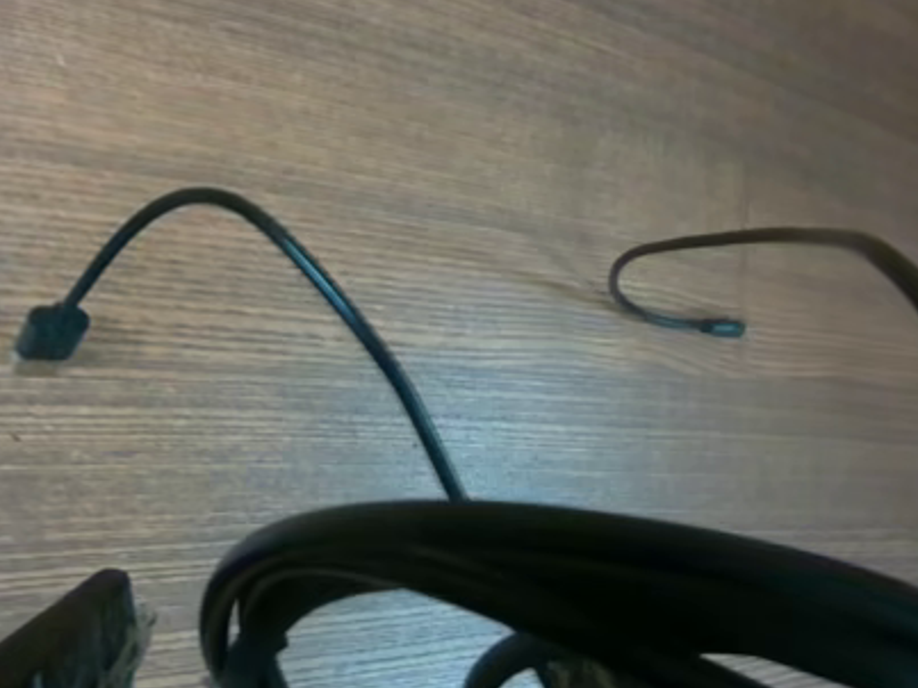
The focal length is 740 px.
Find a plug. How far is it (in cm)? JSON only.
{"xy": [53, 329], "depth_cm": 20.1}
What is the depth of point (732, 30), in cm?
34.7
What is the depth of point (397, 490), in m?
0.25
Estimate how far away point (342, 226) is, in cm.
24.6
